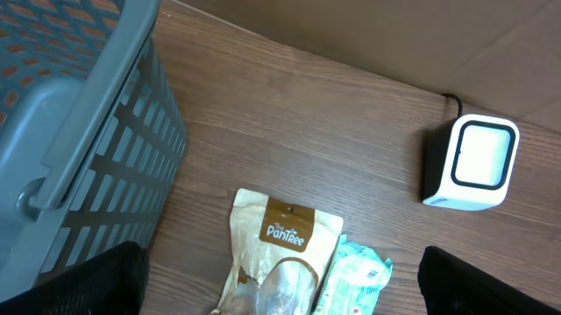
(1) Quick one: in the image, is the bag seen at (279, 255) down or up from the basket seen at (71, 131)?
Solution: down
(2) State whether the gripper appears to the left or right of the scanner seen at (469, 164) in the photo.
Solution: left
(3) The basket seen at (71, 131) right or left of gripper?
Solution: left
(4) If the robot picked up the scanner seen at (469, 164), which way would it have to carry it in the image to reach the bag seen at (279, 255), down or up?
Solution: down
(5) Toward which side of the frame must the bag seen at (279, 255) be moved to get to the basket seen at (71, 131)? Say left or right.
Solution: left
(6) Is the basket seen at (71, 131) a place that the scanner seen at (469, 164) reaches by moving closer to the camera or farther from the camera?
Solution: closer
